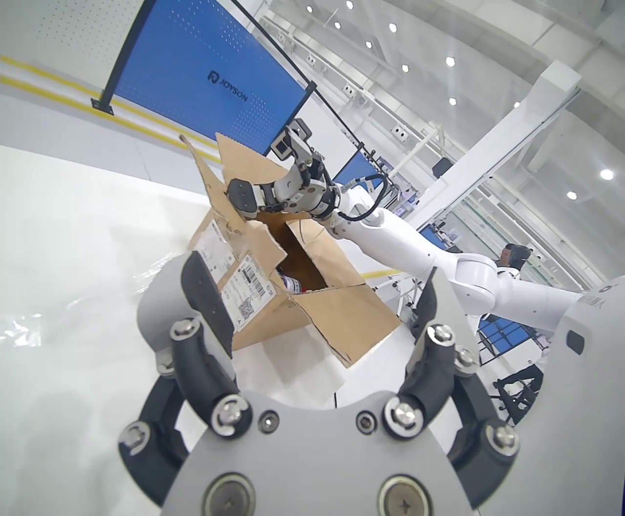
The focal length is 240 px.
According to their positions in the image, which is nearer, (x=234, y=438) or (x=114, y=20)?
(x=234, y=438)

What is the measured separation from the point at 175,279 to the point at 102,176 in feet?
1.78

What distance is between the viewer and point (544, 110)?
4.43m

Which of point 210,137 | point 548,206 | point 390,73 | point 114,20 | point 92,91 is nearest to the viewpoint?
point 114,20

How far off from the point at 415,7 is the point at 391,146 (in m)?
3.52

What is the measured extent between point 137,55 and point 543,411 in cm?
253.6

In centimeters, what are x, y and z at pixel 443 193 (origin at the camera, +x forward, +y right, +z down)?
(585.1, 316.9, -162.9)

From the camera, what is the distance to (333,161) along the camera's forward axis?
3.36m

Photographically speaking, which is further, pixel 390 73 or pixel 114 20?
pixel 390 73

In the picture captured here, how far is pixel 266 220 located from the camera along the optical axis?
55.3cm

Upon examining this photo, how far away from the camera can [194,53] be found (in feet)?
5.32

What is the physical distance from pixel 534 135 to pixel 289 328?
23.628ft

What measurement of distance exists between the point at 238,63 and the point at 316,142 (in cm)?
126.2

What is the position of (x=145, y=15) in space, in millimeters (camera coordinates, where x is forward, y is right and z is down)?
(1322, -1104, -1537)

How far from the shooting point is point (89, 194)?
0.39 m

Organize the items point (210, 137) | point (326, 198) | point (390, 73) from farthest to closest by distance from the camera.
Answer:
point (390, 73), point (210, 137), point (326, 198)

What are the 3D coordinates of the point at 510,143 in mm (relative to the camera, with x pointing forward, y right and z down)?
(4967, 4299, -2560)

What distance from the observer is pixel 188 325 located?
7.8 centimetres

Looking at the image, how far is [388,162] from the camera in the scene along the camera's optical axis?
22.001 feet

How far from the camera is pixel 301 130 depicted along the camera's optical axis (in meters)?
0.35

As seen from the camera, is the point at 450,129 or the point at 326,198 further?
the point at 450,129

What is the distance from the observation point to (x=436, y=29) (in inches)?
218.77

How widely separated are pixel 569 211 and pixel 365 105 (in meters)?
6.31
